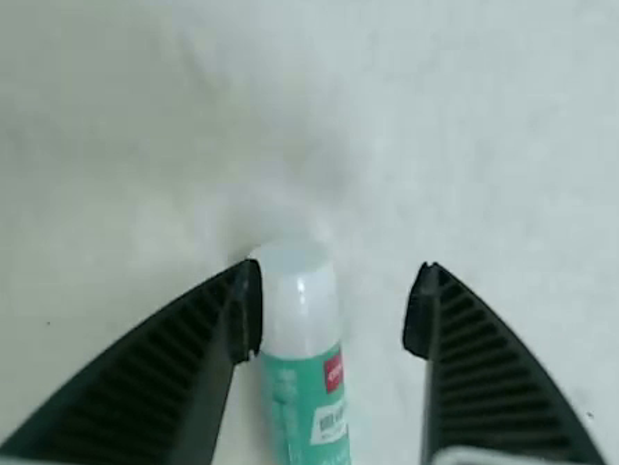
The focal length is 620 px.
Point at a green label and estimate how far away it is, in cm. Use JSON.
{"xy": [306, 386], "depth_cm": 14.8}
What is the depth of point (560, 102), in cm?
14.9
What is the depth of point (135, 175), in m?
0.157
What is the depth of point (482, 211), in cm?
15.8
